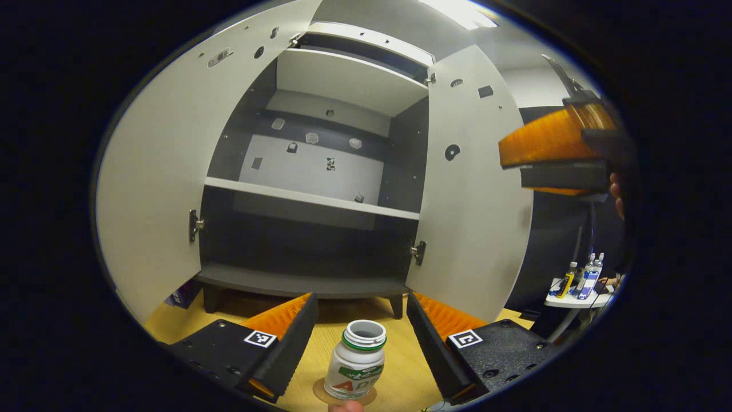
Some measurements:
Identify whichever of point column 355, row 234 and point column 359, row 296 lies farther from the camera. Point column 355, row 234.
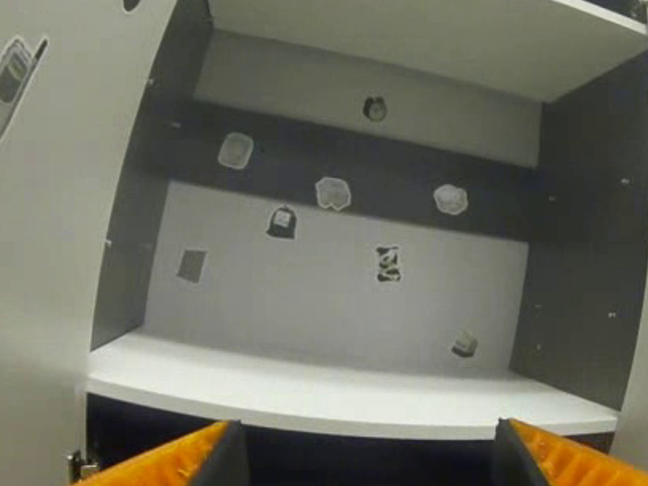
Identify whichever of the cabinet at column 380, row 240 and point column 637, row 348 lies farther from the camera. The cabinet at column 380, row 240.
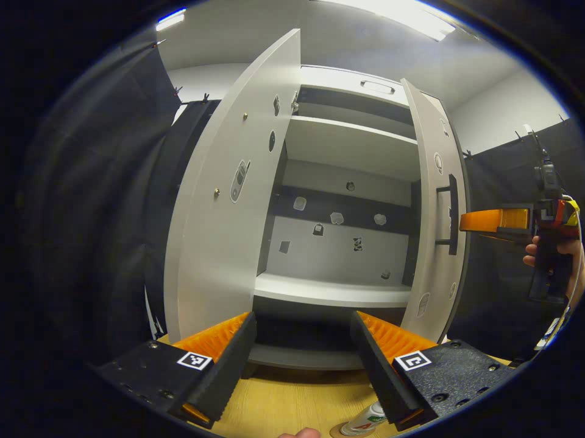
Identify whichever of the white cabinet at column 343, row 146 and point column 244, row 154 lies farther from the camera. The white cabinet at column 343, row 146.
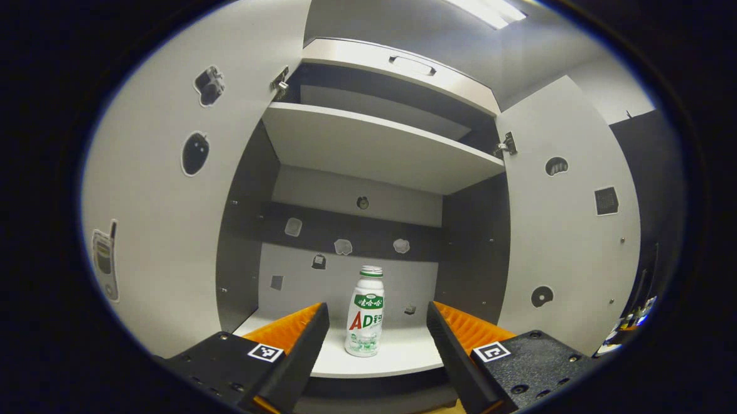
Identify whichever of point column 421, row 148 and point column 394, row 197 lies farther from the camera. Point column 394, row 197.
